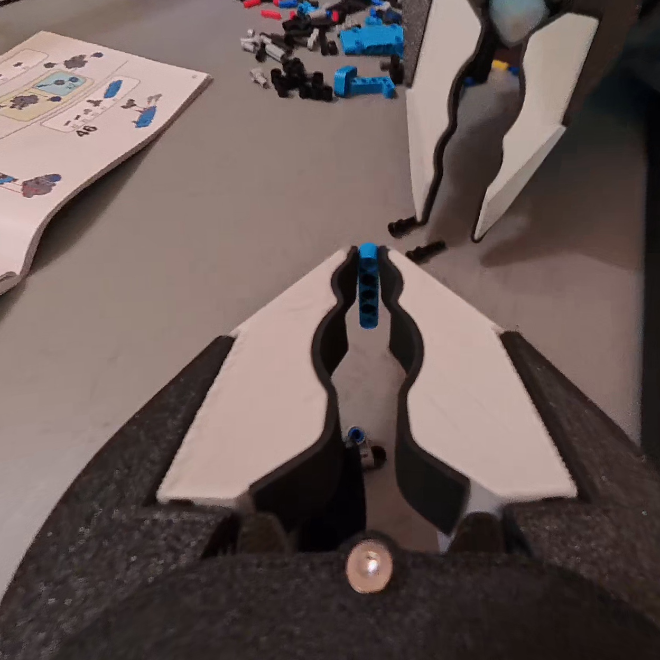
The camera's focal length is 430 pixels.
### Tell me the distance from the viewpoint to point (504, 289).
Roughly 22cm.

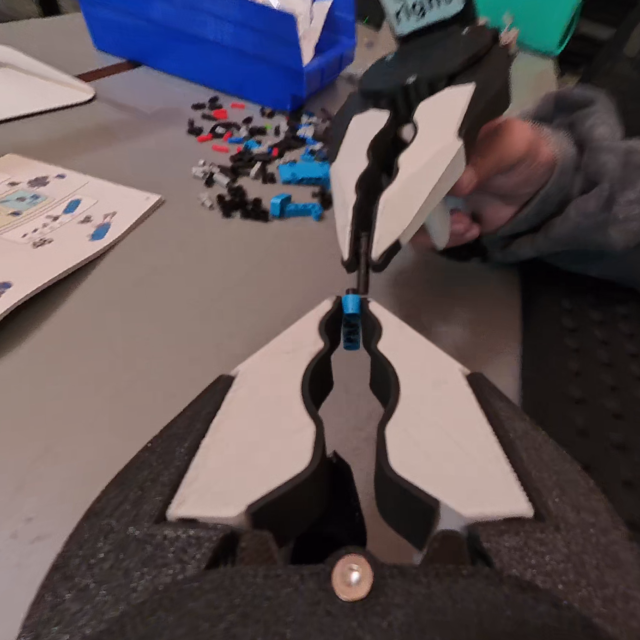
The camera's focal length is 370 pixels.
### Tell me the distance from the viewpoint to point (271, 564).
Roughly 6cm.

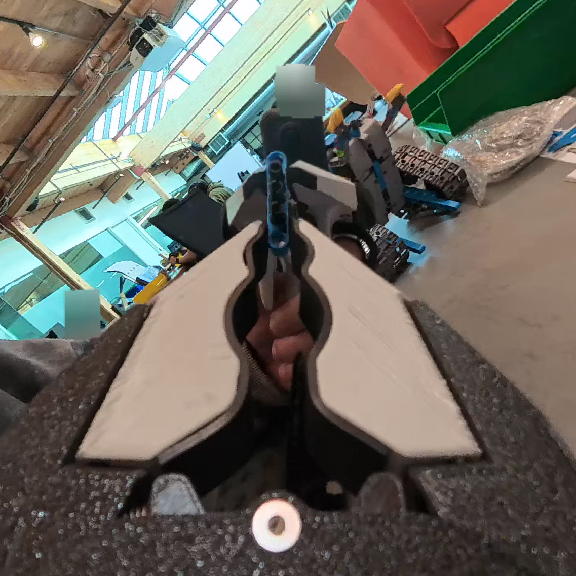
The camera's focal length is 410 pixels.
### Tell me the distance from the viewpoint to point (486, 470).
Roughly 6cm.

